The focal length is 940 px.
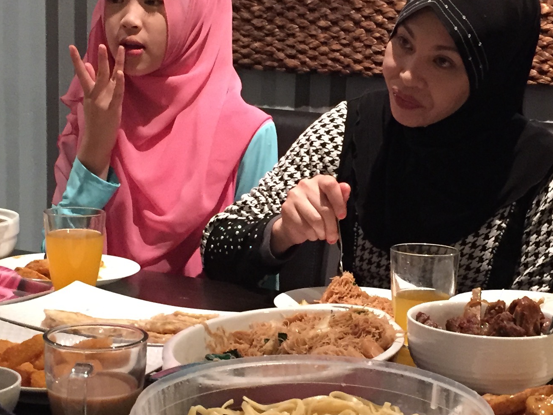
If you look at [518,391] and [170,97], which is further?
[170,97]

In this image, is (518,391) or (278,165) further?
(278,165)

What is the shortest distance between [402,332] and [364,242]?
30.5 inches

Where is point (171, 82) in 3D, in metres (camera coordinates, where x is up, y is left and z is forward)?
(0.34, 0.29, 2.62)

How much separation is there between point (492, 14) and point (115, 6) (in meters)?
1.08

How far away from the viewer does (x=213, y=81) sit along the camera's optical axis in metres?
2.65

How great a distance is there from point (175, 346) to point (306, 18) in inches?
75.9

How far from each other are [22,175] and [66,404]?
290 centimetres

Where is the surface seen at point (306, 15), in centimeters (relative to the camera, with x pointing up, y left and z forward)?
(59, -9, 292)

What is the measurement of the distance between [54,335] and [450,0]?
3.93 ft

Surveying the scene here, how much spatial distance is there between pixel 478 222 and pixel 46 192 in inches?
88.2

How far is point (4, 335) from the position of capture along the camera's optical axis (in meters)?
1.36

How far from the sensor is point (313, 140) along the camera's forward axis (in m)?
2.21

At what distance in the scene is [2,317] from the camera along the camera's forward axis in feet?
4.71

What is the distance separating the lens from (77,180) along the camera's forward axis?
2406mm

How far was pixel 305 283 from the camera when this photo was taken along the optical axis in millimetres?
2192

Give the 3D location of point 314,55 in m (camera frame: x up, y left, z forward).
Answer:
(0.47, -0.12, 2.92)

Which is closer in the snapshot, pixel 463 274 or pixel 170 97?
pixel 463 274

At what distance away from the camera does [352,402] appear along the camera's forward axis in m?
0.92

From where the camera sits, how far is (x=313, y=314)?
1297 mm

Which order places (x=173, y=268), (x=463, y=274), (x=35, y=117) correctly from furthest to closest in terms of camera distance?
(x=35, y=117) → (x=173, y=268) → (x=463, y=274)

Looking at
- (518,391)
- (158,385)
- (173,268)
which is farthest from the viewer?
(173,268)

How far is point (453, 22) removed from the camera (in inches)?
74.3
